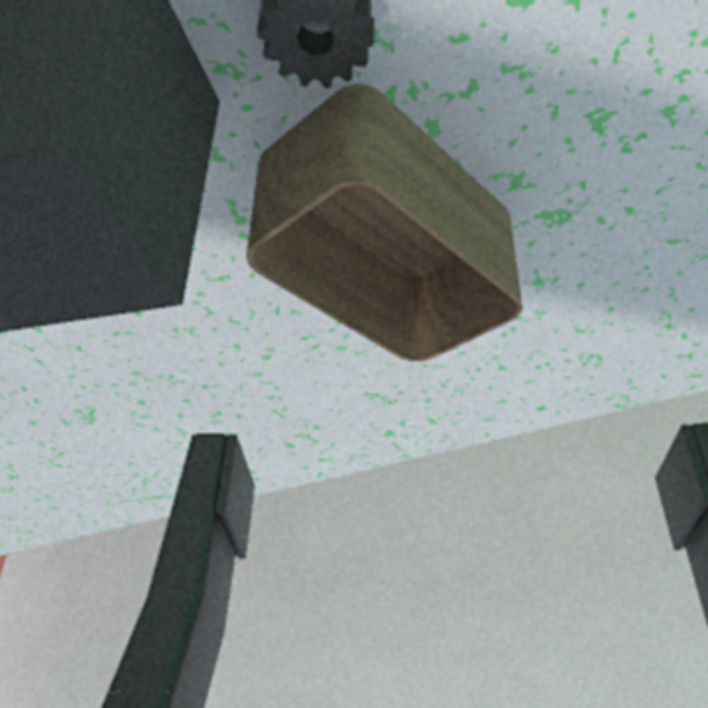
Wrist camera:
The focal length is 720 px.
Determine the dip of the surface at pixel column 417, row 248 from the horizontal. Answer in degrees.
0°
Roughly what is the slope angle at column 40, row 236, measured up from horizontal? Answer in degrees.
0°
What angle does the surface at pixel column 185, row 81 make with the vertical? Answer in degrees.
0°
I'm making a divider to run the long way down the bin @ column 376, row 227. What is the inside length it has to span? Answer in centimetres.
7.3 cm
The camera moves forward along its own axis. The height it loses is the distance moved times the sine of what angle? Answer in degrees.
33°
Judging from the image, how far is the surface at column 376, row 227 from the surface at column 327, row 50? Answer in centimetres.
7.0 cm
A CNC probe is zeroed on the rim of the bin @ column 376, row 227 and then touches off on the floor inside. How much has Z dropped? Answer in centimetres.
3.5 cm
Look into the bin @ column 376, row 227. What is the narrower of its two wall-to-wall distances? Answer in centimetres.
4.4 cm
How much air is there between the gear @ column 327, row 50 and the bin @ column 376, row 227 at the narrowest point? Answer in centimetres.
0.7 cm
